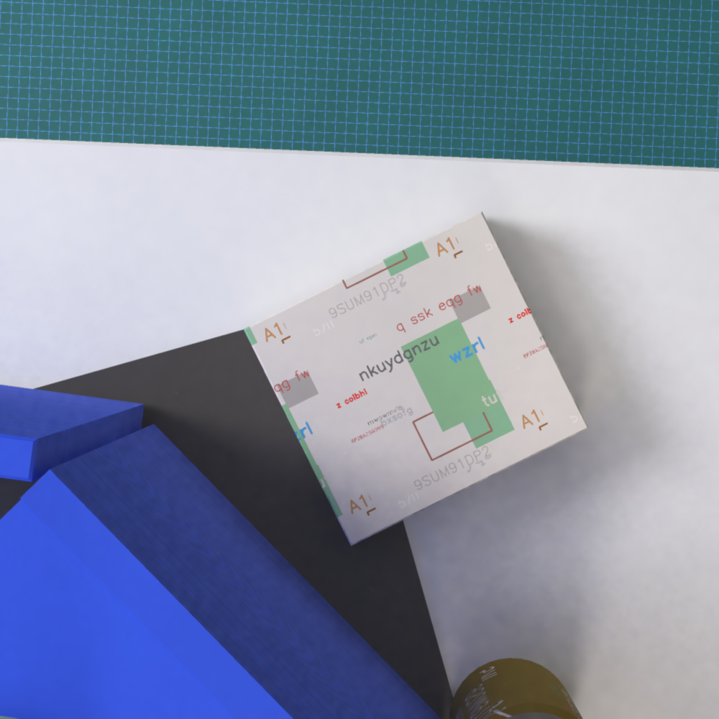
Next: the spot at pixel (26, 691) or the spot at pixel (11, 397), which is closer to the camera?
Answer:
the spot at pixel (26, 691)
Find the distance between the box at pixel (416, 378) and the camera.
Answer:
about 0.778 m
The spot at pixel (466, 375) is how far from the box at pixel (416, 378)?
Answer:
about 0.024 m
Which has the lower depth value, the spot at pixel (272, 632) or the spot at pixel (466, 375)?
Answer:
the spot at pixel (272, 632)
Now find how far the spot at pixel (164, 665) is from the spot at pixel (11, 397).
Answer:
about 0.217 m
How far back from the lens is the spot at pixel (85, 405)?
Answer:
about 0.732 m
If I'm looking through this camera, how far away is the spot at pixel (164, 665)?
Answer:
about 0.537 m
